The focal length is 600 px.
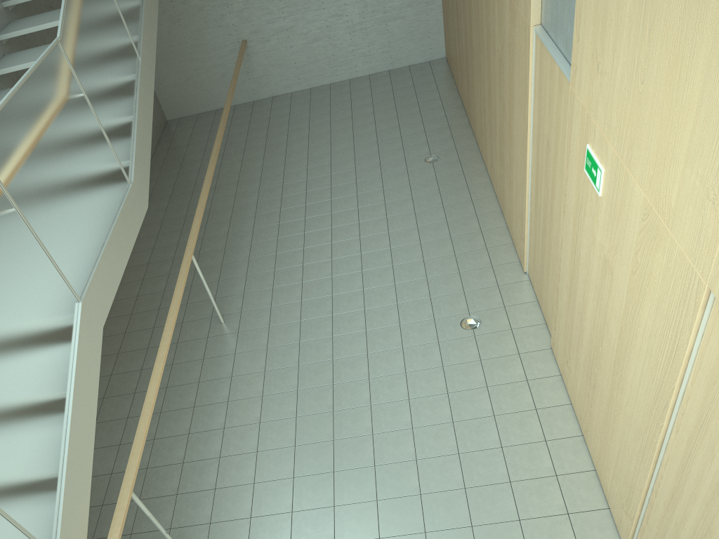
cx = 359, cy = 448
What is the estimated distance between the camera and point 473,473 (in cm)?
438

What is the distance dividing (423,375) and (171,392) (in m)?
2.37

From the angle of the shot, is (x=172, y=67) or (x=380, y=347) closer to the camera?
(x=380, y=347)

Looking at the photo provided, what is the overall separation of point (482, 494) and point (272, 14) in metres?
8.58

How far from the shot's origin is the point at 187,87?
9.66 metres

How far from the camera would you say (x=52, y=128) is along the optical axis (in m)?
3.76

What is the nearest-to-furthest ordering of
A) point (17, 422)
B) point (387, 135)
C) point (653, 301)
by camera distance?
1. point (653, 301)
2. point (17, 422)
3. point (387, 135)

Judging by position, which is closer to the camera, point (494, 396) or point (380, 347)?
point (494, 396)

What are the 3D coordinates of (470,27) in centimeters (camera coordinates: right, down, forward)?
(124, -470, 667)

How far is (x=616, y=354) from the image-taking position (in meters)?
3.38

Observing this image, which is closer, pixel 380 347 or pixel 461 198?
pixel 380 347

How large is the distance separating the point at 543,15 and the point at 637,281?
2.44m

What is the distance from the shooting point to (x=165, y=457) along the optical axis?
508 cm

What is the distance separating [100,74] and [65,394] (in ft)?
8.96

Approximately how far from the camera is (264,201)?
7612 mm

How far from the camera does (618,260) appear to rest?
311 centimetres

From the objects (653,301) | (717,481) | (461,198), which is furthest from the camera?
(461,198)

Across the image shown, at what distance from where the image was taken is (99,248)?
4.11 m

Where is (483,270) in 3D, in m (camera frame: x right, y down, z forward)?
(1.22, -1.74, 5.86)

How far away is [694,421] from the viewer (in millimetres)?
2577

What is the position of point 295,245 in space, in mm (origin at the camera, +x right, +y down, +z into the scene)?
(-725, -2314, 6808)

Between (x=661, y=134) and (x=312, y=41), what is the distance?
869 cm

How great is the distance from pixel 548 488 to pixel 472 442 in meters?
0.68
